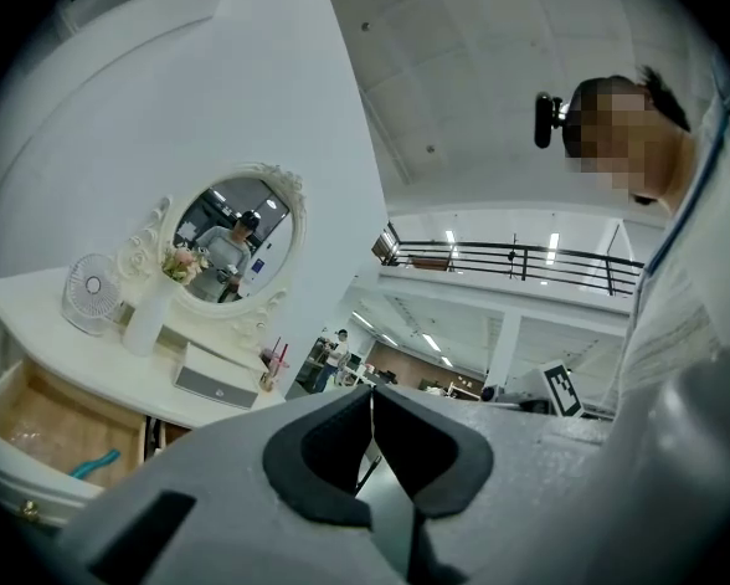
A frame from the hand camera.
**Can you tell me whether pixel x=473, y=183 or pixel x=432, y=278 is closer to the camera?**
Pixel x=432, y=278.

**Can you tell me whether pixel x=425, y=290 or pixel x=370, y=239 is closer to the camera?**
Pixel x=370, y=239.

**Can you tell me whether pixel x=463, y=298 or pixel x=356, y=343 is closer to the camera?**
Pixel x=463, y=298.

